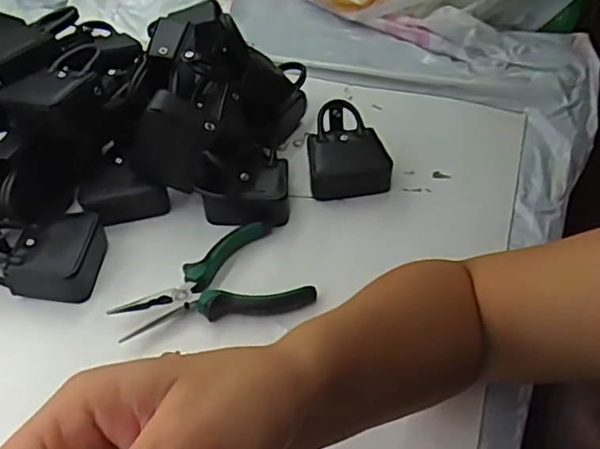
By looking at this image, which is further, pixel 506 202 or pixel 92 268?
pixel 506 202

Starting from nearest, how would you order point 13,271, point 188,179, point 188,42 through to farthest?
point 13,271 < point 188,179 < point 188,42

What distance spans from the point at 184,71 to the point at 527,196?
34.8 cm

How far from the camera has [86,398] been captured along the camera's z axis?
0.196 m

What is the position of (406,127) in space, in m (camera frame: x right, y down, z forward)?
(0.118, -0.108, 0.673)

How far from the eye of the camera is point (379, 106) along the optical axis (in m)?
0.694

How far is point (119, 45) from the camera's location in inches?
24.49

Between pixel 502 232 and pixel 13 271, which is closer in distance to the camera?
pixel 13 271

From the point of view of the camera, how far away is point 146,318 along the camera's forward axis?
0.478m

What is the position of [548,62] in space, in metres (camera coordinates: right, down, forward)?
(0.301, -0.196, 0.731)

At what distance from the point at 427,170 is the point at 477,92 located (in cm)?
14.8

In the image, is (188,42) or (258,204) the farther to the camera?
(188,42)

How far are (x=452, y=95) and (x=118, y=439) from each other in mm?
597

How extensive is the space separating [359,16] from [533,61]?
231 millimetres

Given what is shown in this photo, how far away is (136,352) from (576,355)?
1.006 ft

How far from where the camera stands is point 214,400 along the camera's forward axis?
195 mm

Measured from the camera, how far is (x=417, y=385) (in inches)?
13.54

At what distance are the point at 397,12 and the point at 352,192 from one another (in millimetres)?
337

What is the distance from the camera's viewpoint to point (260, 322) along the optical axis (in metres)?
0.485

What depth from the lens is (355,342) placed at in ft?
0.990

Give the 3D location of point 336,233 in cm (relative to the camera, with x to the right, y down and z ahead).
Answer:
(3.5, 0.9, 58.3)

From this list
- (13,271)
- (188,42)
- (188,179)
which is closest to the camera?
(13,271)

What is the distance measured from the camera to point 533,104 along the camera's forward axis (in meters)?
0.675
